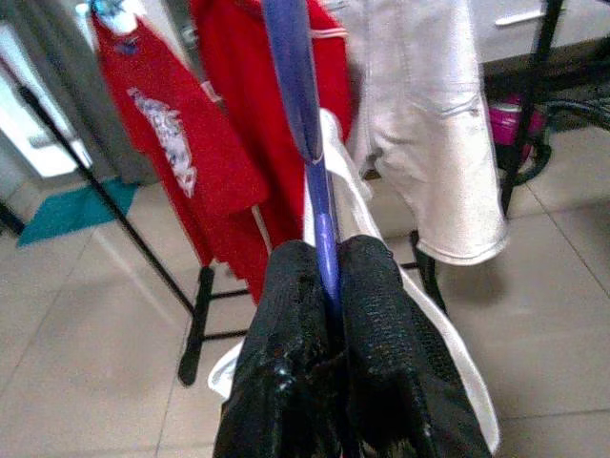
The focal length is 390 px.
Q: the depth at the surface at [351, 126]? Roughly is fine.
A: about 60 centimetres
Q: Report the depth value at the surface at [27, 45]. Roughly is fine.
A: about 124 centimetres
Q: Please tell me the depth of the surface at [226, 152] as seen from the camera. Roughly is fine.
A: about 55 centimetres
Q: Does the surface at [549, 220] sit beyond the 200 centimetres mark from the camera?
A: no
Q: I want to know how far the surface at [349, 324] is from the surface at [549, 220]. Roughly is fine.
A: about 118 centimetres
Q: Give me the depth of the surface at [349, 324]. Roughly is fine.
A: about 6 centimetres
